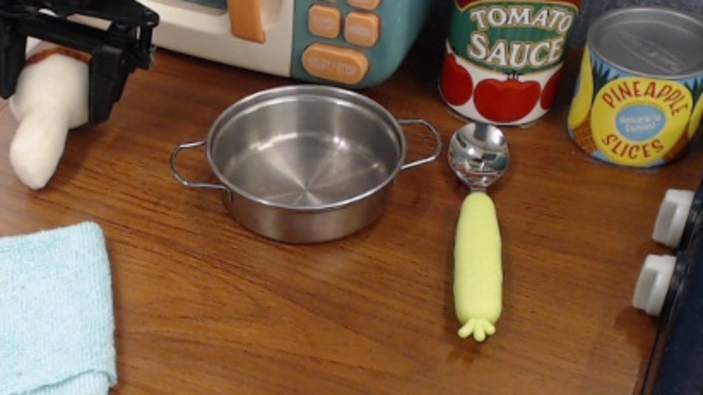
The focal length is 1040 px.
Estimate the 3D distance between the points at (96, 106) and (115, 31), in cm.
4.3
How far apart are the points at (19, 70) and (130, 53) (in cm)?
7.8
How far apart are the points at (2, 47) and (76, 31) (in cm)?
3.9
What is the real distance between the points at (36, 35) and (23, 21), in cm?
0.9
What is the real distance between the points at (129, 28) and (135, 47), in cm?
1.0
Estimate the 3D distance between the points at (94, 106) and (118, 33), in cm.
4.3
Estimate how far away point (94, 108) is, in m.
0.545
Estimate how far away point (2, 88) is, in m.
0.550
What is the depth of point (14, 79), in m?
0.563
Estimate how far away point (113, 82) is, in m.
0.529
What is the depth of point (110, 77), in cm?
52.7
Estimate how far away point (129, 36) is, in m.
0.522
